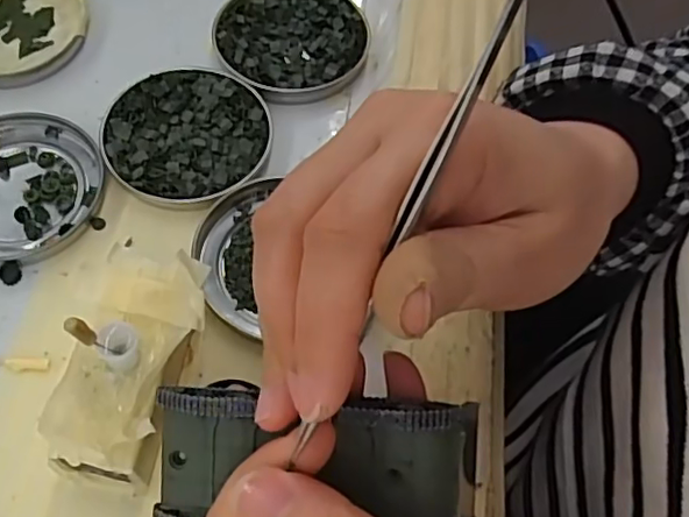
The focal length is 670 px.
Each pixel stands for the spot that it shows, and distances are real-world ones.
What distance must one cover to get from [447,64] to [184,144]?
13.7 cm

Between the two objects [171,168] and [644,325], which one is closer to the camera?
[644,325]

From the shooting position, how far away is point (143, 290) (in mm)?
239

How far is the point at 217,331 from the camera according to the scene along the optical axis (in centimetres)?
26.6

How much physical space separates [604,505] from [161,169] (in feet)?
0.738

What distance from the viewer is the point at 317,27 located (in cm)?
35.3

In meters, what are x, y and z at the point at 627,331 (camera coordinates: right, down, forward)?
(0.106, 0.028, 0.275)

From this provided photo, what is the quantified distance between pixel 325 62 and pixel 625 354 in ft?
0.624

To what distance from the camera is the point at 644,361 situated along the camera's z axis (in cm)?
25.7

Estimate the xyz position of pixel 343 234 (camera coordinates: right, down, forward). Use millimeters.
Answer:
(-1, -5, 150)

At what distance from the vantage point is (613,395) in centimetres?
27.5

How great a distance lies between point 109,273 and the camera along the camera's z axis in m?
0.242

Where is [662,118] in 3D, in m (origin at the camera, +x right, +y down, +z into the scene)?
(0.107, -0.048, 0.252)

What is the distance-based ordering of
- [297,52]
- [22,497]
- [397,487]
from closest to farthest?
[397,487] < [22,497] < [297,52]

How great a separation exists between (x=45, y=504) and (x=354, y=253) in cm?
16.3

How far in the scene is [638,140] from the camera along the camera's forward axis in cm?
26.0

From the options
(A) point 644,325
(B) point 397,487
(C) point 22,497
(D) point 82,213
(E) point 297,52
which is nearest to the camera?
(B) point 397,487

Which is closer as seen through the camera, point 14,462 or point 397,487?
point 397,487

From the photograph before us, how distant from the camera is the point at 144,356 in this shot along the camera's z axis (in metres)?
0.228

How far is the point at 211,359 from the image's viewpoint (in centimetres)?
26.2

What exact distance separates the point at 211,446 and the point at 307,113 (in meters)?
0.188

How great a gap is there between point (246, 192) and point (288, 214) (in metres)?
0.139

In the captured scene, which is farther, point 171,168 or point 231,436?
point 171,168
